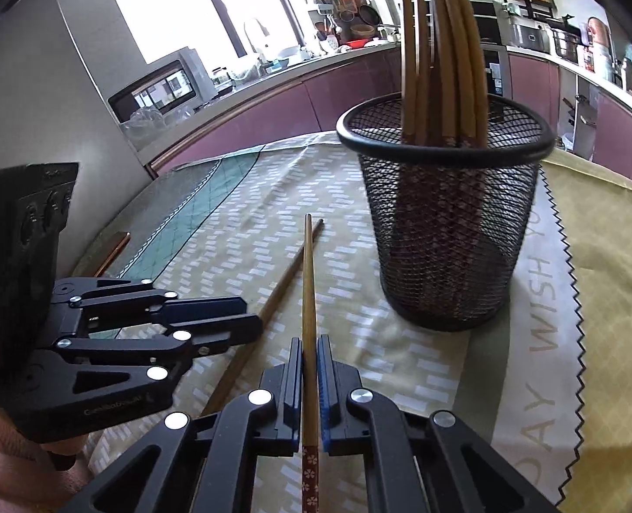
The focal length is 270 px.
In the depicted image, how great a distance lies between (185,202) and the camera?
1.165 feet

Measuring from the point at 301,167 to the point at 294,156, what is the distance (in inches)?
1.48

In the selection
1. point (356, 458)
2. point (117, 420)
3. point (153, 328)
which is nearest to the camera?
point (117, 420)

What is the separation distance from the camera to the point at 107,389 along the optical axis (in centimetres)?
6.7

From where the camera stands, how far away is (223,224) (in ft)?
0.870

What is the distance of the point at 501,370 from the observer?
3.80 inches

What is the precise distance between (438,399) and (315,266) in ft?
0.382

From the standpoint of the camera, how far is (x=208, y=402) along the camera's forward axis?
0.431 feet

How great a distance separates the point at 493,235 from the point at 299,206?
0.606 feet

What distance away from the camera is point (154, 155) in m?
0.564

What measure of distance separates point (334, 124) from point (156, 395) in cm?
131.3

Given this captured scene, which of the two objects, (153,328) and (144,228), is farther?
(144,228)

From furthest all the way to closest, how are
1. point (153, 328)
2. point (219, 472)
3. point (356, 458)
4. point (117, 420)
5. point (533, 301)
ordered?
point (153, 328) → point (533, 301) → point (356, 458) → point (117, 420) → point (219, 472)

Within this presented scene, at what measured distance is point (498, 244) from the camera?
8.6 cm

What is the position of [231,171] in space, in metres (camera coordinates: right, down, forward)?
(-0.120, -0.125, 0.361)

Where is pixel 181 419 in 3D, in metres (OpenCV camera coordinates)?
(-0.039, 0.047, 0.060)

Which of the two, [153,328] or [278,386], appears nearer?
[278,386]

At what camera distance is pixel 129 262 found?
29.4 cm

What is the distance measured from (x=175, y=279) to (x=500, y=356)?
0.846 ft

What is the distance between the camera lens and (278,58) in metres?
1.386

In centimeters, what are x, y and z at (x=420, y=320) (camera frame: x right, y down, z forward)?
(5.4, 3.2, 12.8)

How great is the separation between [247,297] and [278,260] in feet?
0.121

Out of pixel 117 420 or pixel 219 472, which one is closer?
pixel 219 472
